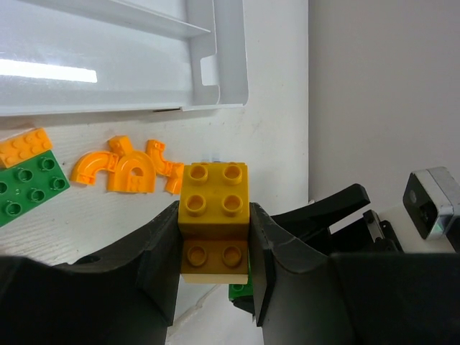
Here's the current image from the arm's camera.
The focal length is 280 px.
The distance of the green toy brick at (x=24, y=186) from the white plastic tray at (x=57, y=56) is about 9.7 centimeters.
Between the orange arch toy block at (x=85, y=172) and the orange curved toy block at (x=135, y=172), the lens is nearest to the orange arch toy block.
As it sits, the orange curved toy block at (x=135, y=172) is 1.5 centimeters tall.
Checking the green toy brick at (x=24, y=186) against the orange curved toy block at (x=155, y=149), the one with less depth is the green toy brick.
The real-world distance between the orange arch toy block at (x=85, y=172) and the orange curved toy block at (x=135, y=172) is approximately 5.4 centimeters.
